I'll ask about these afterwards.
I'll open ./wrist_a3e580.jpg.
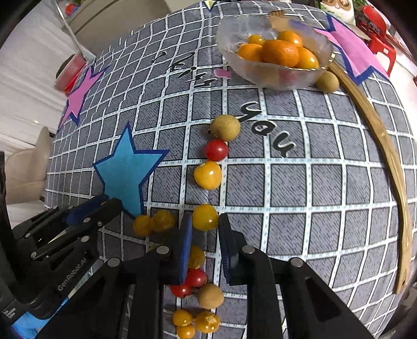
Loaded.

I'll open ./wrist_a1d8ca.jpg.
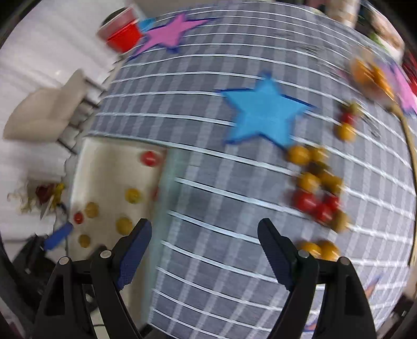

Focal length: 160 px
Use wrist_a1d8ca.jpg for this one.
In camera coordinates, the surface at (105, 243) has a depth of 21.2 cm.
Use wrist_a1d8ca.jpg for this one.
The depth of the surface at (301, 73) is 18.6 cm.
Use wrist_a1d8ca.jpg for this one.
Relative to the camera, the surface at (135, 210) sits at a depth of 20.9 cm.
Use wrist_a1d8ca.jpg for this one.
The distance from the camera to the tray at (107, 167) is 23.9 cm.
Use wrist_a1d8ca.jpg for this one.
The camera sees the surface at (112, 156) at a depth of 24.1 cm.
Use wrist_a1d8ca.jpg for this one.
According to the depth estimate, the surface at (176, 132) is 21.8 cm from the camera.
